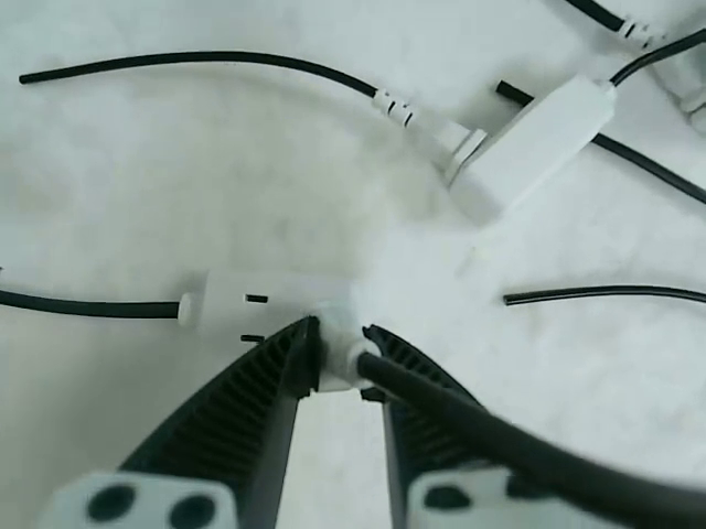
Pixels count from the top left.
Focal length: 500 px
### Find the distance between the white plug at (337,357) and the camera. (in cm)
12.2 centimetres

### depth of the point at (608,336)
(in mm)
172 millimetres

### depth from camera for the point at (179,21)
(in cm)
19.0 centimetres

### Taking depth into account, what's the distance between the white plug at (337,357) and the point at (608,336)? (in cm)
10.5 centimetres

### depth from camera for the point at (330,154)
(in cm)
18.1 centimetres

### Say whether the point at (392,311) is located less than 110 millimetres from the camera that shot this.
no

